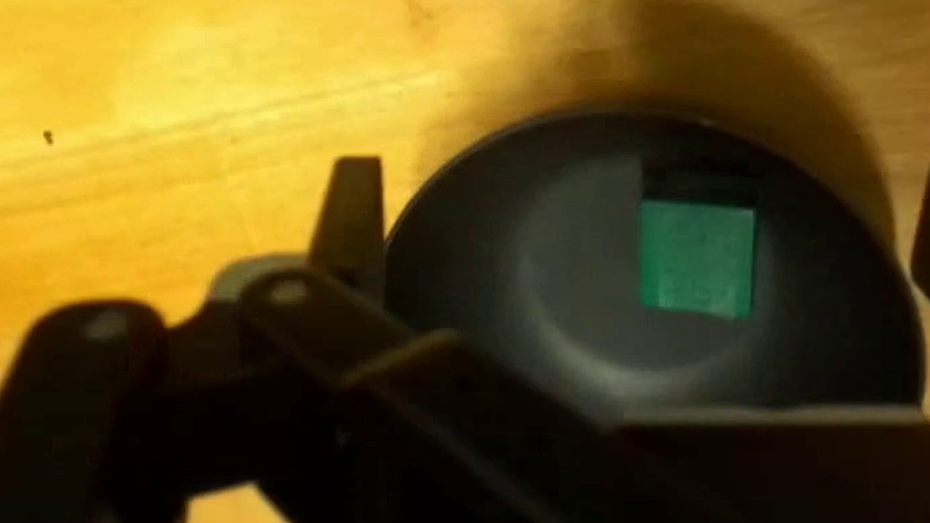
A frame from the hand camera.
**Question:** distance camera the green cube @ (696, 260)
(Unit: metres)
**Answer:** approx. 0.344 metres

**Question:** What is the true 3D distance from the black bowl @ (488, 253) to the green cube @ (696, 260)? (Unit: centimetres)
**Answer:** approx. 7.8 centimetres

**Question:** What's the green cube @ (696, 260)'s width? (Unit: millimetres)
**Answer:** approx. 39 millimetres

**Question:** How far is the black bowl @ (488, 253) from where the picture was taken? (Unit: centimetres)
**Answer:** approx. 37.2 centimetres

